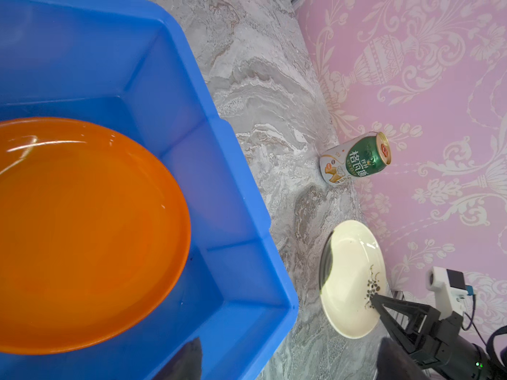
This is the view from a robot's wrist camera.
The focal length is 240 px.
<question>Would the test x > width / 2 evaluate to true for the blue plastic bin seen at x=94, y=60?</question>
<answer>No</answer>
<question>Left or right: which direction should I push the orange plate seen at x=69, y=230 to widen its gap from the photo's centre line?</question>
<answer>Left</answer>
